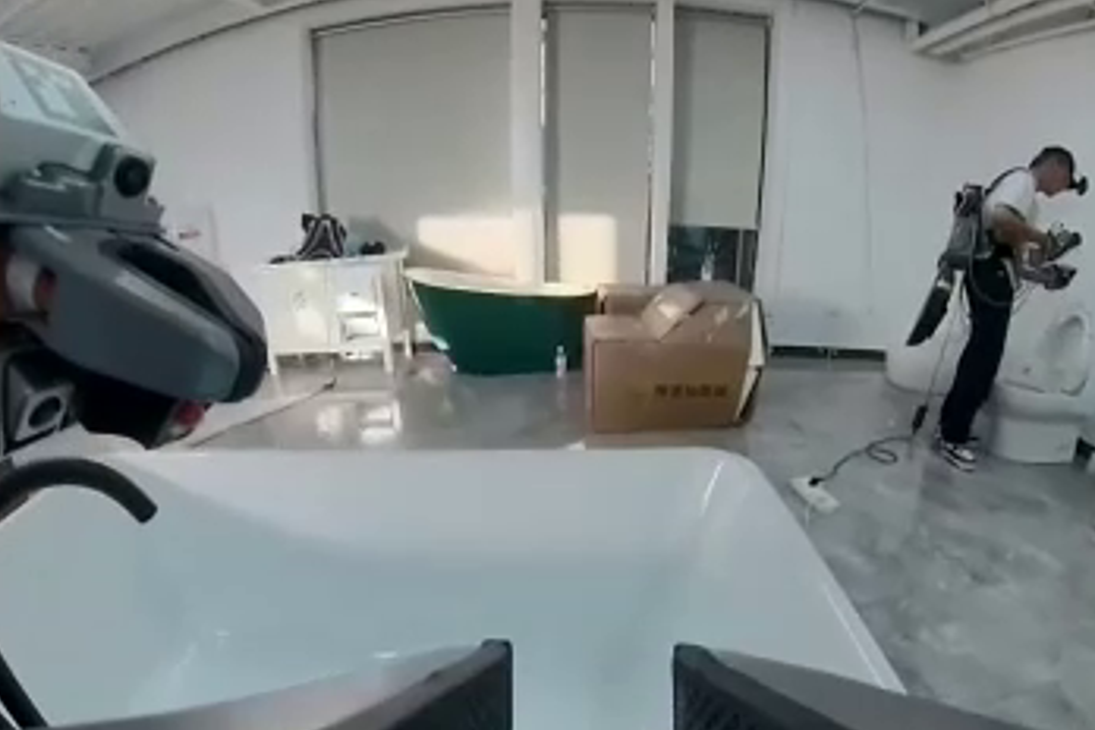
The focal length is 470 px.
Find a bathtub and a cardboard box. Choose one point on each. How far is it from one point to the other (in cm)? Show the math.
Bathtub: at (278, 571), depth: about 87.3 cm
Cardboard box: at (678, 360), depth: about 221.6 cm
Difference across the image: about 122.1 cm
Depth difference = 221.6 - 87.3 = 134.3 cm
Distance = sqrt(difference across the image^2 + depth difference^2) = sqrt(122.1^2 + 134.3^2) = 181.5 cm
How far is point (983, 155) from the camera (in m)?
2.686
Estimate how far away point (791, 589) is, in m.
0.612
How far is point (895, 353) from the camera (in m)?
3.019
